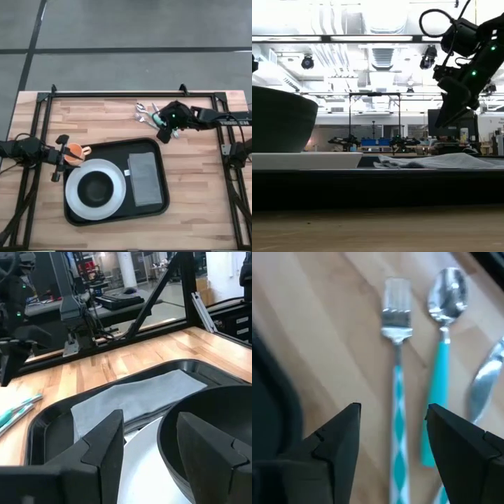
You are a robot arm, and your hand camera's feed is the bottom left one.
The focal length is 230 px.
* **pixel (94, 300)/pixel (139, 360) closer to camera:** pixel (139, 360)
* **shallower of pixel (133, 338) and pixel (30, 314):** pixel (133, 338)
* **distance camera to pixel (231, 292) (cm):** 345.0
